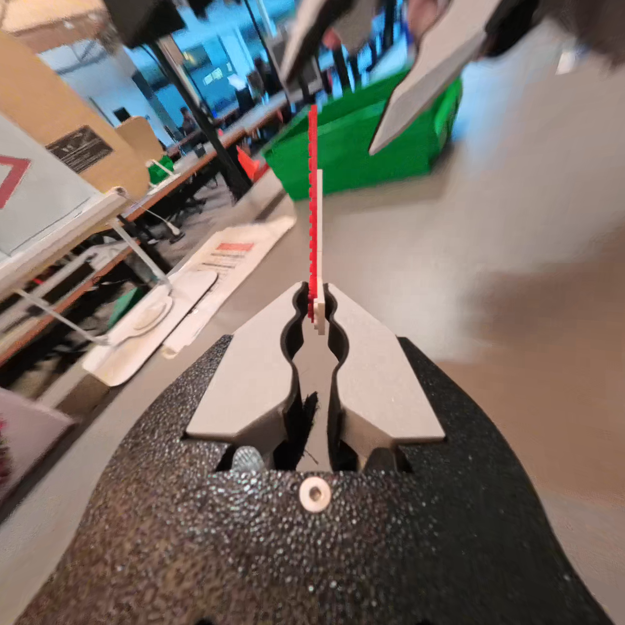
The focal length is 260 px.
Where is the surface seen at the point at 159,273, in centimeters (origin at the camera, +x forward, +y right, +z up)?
(46.8, -27.3, 7.0)

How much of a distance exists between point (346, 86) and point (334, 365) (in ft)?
5.329

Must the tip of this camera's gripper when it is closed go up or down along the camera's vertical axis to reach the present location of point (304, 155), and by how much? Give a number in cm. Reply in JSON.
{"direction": "up", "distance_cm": 24.8}

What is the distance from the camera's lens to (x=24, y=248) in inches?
11.97

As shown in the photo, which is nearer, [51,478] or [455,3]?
[455,3]

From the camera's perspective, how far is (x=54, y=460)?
0.988 ft

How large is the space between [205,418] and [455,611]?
0.059 metres

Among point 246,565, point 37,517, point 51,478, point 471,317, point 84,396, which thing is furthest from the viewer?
point 84,396

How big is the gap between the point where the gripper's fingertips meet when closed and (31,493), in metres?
0.389

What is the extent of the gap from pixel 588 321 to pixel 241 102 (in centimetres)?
603.1

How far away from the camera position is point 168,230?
13.077ft

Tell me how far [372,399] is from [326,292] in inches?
2.45

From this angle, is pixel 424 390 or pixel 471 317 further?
pixel 471 317

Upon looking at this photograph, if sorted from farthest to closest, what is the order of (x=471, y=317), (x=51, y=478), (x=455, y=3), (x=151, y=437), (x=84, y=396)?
(x=84, y=396), (x=51, y=478), (x=471, y=317), (x=455, y=3), (x=151, y=437)

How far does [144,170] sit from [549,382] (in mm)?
541

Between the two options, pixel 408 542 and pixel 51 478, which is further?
pixel 51 478

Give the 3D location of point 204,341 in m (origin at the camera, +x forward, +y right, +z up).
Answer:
(0.340, -0.140, -0.038)

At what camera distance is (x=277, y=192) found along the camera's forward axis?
2.032 ft

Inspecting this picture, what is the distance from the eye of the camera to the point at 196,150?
1759 millimetres

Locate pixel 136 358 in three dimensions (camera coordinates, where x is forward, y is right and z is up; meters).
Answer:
(0.375, -0.252, -0.065)

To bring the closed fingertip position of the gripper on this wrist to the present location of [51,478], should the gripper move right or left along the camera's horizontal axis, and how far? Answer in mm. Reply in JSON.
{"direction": "left", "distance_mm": 282}

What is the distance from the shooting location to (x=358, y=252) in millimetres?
333

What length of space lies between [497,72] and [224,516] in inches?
33.05

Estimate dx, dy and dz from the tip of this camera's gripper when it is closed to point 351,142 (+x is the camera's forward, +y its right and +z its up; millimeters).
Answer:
(239, 58, 238)

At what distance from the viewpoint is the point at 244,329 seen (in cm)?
9.8

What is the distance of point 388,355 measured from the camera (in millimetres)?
87

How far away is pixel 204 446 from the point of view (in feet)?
0.201
